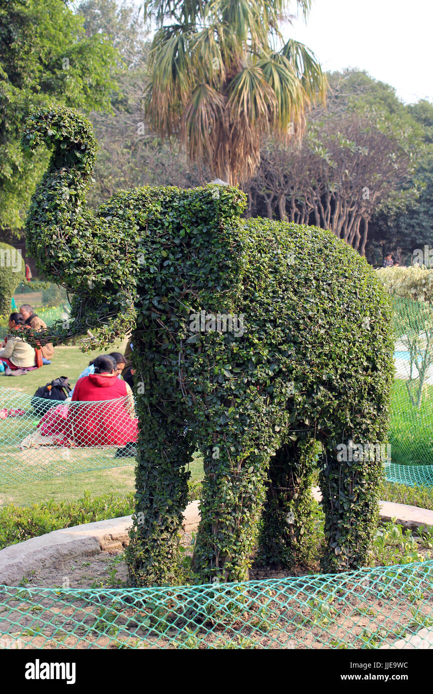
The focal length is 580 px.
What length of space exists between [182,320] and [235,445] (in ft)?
2.59

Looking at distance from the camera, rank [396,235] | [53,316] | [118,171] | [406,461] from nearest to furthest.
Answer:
[406,461] < [53,316] < [118,171] < [396,235]

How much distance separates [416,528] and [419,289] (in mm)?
4113

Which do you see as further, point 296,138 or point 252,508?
point 296,138

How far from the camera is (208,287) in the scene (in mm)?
3357

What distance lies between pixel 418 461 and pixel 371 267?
3936 mm

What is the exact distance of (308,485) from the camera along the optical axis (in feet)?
14.9

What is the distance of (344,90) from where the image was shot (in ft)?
89.8

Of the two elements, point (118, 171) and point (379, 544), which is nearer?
point (379, 544)

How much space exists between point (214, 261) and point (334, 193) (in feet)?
77.4

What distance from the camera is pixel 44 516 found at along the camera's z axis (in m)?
5.22

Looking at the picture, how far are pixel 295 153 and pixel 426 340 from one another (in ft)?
50.4

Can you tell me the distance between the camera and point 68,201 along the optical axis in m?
3.03

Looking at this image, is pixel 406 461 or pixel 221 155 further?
pixel 221 155

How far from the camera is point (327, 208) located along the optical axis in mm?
24984

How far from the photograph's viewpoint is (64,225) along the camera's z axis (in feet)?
9.84

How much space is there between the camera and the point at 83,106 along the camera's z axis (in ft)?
49.6

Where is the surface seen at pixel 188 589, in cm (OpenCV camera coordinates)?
(-14, 122, 293)

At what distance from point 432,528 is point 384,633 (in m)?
1.72

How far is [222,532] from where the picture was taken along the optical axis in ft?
11.4

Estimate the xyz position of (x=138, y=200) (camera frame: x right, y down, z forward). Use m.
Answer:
(-0.46, -0.86, 3.42)

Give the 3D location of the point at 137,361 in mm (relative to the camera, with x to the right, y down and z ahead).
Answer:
(-496, 92, 3650)

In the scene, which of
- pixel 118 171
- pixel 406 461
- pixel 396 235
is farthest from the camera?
pixel 396 235
